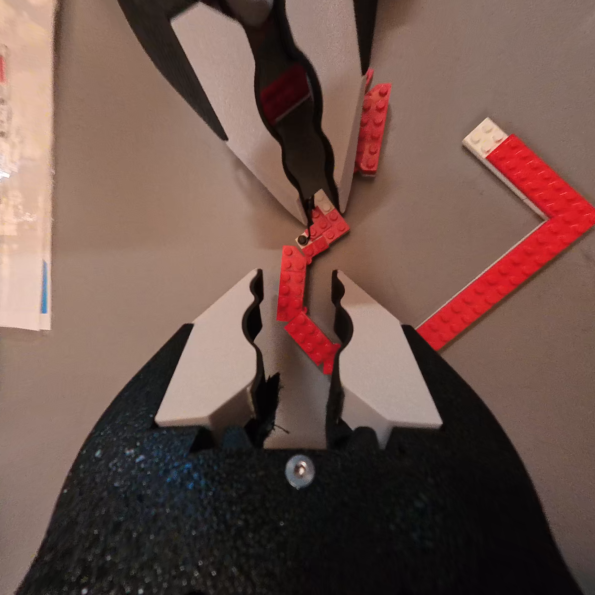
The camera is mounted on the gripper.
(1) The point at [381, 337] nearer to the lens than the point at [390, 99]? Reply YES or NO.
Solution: YES.
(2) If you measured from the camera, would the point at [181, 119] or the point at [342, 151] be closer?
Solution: The point at [342, 151].
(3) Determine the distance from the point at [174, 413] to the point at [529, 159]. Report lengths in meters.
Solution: About 0.202 m.
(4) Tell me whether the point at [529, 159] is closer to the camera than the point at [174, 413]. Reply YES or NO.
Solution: NO.
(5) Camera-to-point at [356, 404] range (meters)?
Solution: About 0.068 m.
